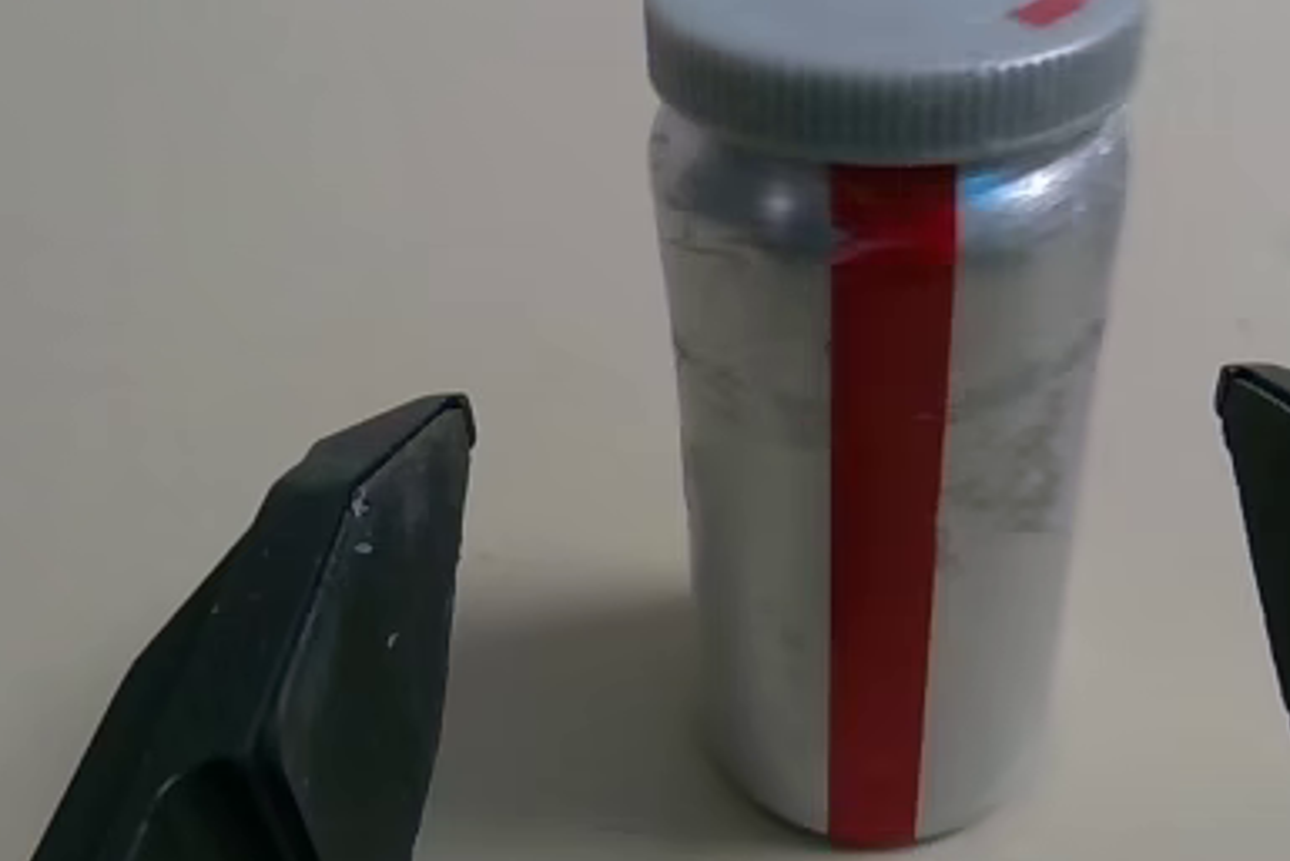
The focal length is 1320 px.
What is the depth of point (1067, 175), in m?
0.128
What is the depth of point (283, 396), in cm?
28.4
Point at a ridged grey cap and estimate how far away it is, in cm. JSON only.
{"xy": [1006, 61], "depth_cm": 11.8}
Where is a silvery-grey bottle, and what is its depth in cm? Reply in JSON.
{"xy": [896, 72], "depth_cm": 11.7}
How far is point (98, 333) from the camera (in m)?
0.306
